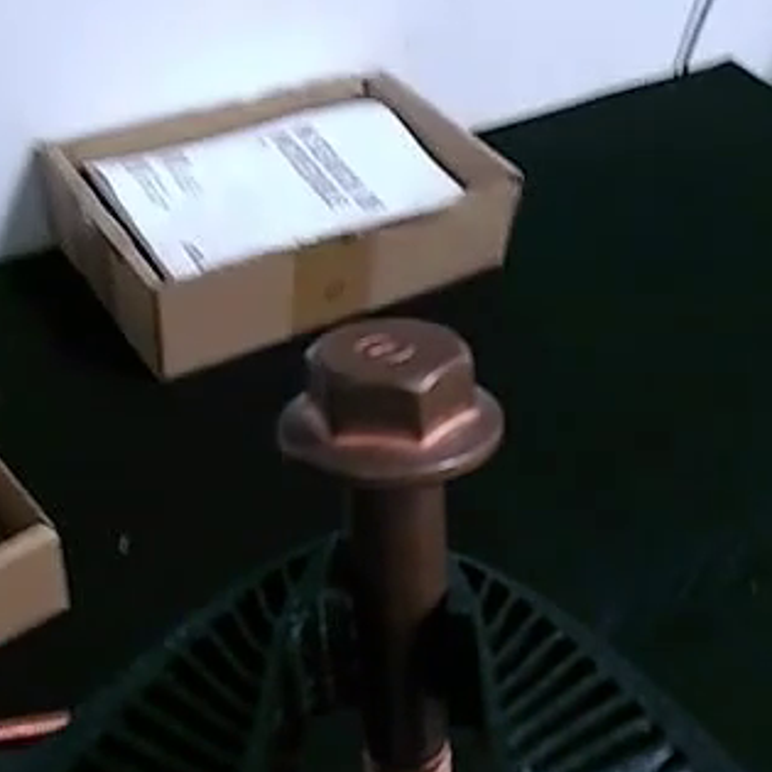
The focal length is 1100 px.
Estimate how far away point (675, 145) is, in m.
0.630
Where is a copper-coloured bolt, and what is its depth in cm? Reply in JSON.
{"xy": [393, 417], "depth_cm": 10.9}
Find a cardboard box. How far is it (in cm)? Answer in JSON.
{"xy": [192, 324], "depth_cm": 42.2}
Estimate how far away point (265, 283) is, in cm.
43.2
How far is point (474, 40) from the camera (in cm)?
57.0
